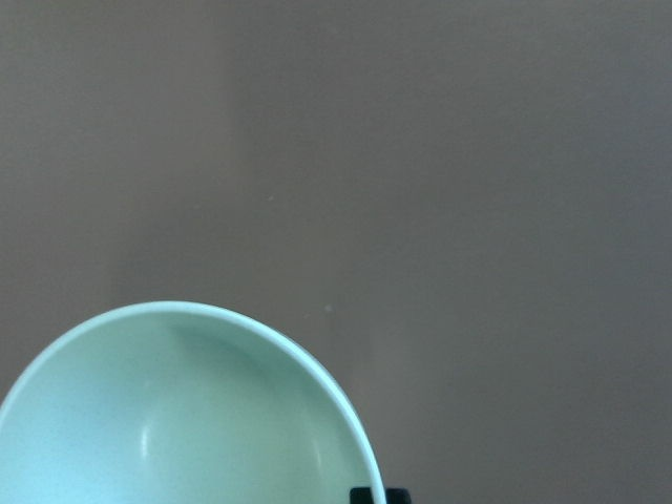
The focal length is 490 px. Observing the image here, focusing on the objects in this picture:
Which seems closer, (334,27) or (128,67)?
(334,27)

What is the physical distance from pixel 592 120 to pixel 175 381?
0.199m

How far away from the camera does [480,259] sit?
0.216 m

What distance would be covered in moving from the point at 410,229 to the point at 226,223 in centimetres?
9.7

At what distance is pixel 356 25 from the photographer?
23.1 cm

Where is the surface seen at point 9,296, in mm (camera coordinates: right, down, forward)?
(-203, 29, 301)

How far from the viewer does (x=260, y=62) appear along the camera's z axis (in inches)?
9.71

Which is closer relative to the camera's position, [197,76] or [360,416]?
[360,416]

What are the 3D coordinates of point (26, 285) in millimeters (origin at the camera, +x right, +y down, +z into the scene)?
(-190, 21, 296)

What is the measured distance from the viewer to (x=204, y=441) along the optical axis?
19.0cm

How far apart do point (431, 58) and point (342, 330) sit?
133mm

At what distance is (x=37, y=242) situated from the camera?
0.293m

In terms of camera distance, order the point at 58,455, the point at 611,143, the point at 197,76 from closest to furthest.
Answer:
the point at 58,455 < the point at 611,143 < the point at 197,76

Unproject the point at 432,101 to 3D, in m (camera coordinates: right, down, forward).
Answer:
(0.043, -0.068, 0.221)

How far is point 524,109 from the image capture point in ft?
0.686

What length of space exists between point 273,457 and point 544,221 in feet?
0.487

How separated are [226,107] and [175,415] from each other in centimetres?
15.3

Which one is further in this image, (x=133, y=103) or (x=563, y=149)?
(x=133, y=103)

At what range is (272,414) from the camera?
0.193 metres

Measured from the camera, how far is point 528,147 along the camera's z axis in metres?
0.209

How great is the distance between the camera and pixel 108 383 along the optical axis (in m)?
0.183

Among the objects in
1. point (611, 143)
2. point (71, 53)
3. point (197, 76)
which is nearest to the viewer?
point (611, 143)

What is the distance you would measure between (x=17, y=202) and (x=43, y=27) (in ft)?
0.346
